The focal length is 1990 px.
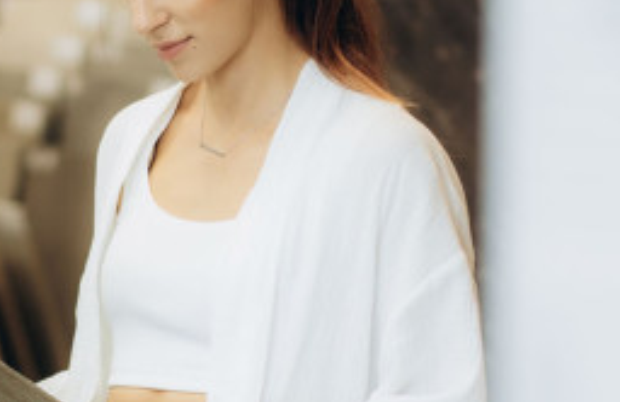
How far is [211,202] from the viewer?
2.15 meters

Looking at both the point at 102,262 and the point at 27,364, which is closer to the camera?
the point at 102,262

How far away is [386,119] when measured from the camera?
80.5 inches

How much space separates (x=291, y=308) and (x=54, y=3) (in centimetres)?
445

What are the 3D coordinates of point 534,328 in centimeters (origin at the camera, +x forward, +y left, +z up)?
(382, -42, -24)

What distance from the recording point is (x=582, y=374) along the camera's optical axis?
3.77 m

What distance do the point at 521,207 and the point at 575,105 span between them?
0.74ft

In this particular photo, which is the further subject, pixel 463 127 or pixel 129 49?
pixel 129 49

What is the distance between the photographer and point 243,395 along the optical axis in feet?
6.62

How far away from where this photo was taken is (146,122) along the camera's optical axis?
2284 mm

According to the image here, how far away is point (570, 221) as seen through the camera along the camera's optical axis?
12.4 feet

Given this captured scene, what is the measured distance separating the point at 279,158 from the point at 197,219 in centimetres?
13

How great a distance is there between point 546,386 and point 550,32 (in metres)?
0.67

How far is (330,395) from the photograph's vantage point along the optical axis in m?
2.03

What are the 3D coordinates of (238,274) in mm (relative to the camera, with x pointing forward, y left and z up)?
(2038, 73, -76)

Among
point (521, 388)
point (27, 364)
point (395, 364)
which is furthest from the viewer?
point (27, 364)

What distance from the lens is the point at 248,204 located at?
6.81 feet

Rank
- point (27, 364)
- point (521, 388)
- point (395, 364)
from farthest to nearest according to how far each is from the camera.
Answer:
point (27, 364) > point (521, 388) > point (395, 364)

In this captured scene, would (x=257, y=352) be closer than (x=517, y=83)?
Yes

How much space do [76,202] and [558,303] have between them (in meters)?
2.55

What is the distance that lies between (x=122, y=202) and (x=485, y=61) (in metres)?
1.73

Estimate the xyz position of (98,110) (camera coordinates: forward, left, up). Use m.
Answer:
(6.01, 0.64, 0.28)

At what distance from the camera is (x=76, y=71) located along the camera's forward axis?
6.08m
